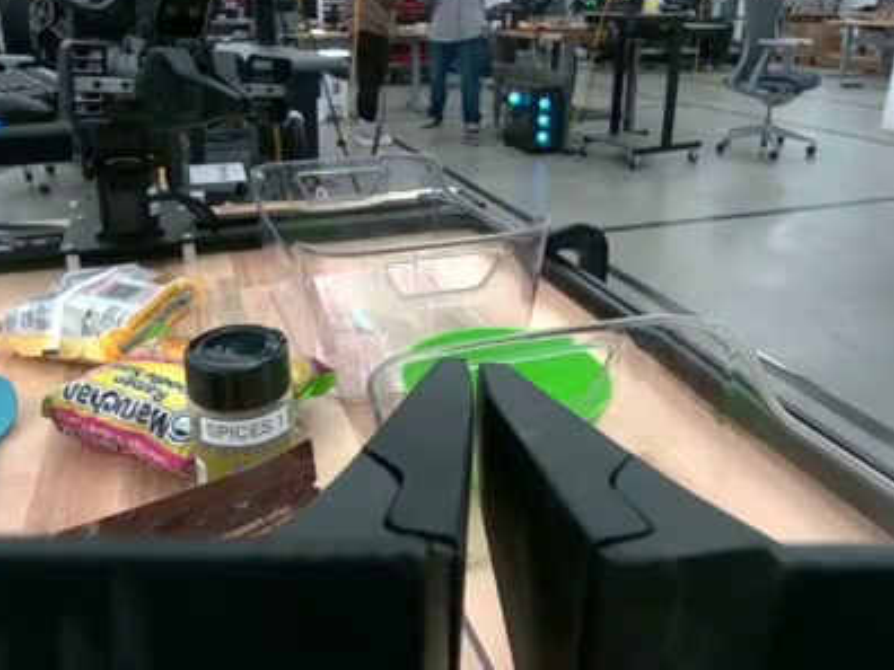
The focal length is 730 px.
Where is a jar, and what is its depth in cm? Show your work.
Position in the image: (238, 355)
Endpoints: (190, 406), (292, 396)
Size in the image = sqrt((292 - 190)**2 + (406 - 396)**2) = 102 px
True size ~ 4.2 cm
Depth = focal length * true size / size in the image = 730 * 4.2 / 102 = 30.1 cm
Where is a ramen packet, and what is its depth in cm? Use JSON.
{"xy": [107, 307], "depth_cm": 53.2}
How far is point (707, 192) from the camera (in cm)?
406.2
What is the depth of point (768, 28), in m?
4.554
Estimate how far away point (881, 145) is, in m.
4.952
